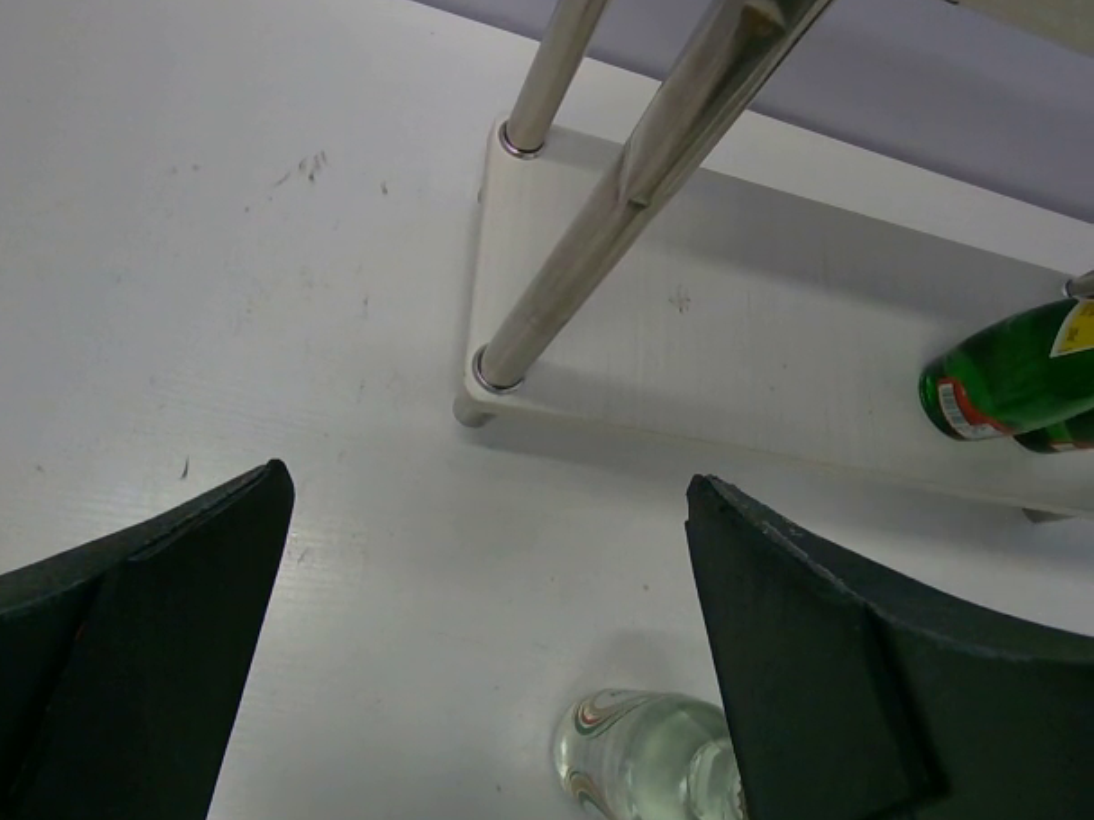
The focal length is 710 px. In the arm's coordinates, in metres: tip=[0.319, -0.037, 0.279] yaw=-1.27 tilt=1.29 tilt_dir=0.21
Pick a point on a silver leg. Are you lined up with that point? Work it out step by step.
Silver leg: at (763, 9)
Where the gripper would land if lowered straight down: (359, 610)
Gap right in the image ≈ 0.051 m
Gap up in the image ≈ 0.109 m
Image right, in the arm's axes = (cos(yaw), sin(yaw)) = (cos(-1.27), sin(-1.27)) = (0.296, -0.955)
Image up, in the arm's axes = (-sin(yaw), cos(yaw)) = (0.955, 0.296)
Move = gap right * image right + gap up * image up = 0.051 * (0.296, -0.955) + 0.109 * (0.955, 0.296) = (0.119, -0.016) m
Goal = tip + move = (0.319, -0.037) + (0.119, -0.016) = (0.438, -0.053) m
Distance to move = sqrt(0.119^2 + (-0.016)^2) = 0.120 m
Lined up (within 0.02 m)? 0.120 >= 0.02, so no
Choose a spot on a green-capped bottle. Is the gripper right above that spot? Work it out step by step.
Green-capped bottle: at (1019, 375)
Where the gripper would land if lowered straight down: (359, 610)
Gap right in the image ≈ 0.351 m
Gap up in the image ≈ 0.132 m
Image right, in the arm's axes = (cos(yaw), sin(yaw)) = (cos(-1.27), sin(-1.27)) = (0.296, -0.955)
Image up, in the arm's axes = (-sin(yaw), cos(yaw)) = (0.955, 0.296)
Move = gap right * image right + gap up * image up = 0.351 * (0.296, -0.955) + 0.132 * (0.955, 0.296) = (0.230, -0.296) m
Goal = tip + move = (0.319, -0.037) + (0.230, -0.296) = (0.549, -0.333) m
Distance to move = sqrt(0.230^2 + (-0.296)^2) = 0.375 m
Lined up (within 0.02 m)? 0.375 >= 0.02, so no
